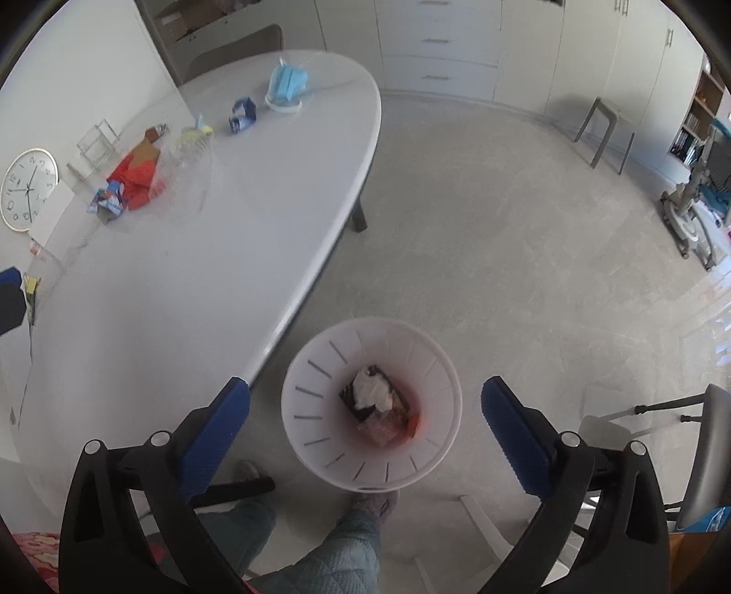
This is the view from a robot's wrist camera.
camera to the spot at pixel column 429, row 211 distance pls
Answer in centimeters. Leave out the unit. 114
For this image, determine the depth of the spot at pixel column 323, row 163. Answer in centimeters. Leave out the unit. 25
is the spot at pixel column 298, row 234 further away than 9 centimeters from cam Yes
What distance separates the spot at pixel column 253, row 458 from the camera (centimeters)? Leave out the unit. 81
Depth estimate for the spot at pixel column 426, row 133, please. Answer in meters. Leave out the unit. 1.39
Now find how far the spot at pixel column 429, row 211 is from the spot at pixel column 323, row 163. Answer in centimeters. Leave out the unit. 98
